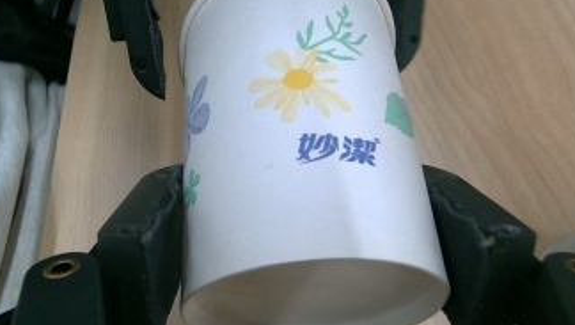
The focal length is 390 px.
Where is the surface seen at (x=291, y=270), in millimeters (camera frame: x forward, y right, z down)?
(66, 1, 19)

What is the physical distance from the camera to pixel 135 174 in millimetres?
211

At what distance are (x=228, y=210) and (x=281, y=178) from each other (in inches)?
0.46

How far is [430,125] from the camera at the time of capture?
222mm

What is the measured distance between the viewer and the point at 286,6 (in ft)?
0.287

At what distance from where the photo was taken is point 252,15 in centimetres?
8.8

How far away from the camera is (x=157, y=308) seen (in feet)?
0.226

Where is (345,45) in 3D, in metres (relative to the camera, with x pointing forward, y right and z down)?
(0.085, 0.012, -0.025)

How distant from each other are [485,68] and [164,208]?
0.230m

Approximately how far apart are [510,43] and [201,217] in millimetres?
250

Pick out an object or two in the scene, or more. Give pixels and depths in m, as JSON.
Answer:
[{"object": "cup", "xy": [307, 162], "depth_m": 0.071}]

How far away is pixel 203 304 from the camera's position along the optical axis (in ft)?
0.250

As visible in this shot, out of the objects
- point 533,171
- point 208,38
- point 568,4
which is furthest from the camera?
point 568,4

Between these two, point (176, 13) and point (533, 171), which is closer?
point (533, 171)

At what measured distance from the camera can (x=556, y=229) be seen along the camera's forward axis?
189 mm

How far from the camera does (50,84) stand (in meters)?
0.289

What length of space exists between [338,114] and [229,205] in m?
0.027

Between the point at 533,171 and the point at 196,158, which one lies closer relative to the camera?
the point at 196,158
